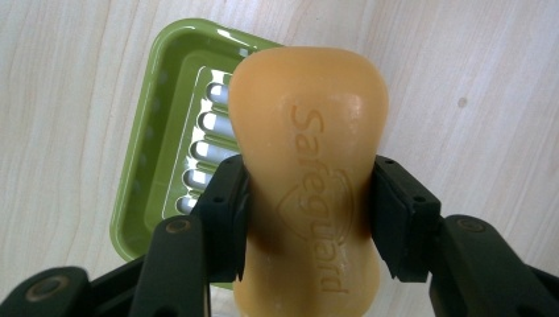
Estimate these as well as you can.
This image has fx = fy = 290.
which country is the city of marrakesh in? marrakesh is in morocco.
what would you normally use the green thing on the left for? it's normally used to hold a bar of soap and let the water drain off it.
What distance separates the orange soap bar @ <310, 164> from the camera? 0.078 metres
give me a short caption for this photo gripper holding an item above a table
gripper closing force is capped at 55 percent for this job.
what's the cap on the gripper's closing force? the closing force is capped at 55 percent.
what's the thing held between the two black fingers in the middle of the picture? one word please soap
